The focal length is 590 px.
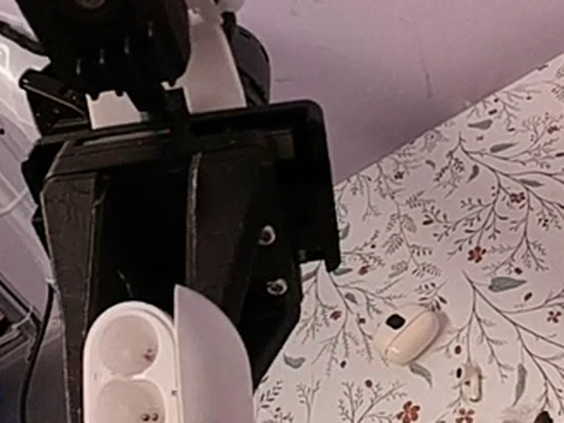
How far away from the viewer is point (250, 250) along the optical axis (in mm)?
152

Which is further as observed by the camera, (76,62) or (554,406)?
(554,406)

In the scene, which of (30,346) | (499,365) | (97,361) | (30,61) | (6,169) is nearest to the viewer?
(97,361)

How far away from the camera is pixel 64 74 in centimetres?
14.5

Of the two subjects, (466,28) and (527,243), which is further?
(466,28)

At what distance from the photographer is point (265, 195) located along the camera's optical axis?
6.26 inches

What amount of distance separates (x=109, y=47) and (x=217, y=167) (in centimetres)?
4.3

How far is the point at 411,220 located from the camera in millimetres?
591

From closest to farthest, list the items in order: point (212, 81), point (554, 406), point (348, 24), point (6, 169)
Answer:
point (212, 81), point (554, 406), point (6, 169), point (348, 24)

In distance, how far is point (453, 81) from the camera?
74.5 cm

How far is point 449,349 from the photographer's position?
0.446 meters

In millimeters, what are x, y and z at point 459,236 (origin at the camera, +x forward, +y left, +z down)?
(537, -167, 25)

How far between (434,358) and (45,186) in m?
0.363

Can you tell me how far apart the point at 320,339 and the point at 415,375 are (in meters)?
0.113

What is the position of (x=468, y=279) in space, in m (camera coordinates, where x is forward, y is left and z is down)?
(0.491, -0.161, 0.061)

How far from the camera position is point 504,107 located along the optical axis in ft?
2.134

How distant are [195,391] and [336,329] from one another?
0.433 m

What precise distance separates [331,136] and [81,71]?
63.5 cm

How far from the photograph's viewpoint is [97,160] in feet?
0.559

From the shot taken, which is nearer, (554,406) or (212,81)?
(212,81)

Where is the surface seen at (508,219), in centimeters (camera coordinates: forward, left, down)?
(51.8, -21.0, 0.9)

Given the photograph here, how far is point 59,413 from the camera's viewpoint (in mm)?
650

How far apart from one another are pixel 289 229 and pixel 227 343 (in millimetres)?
70
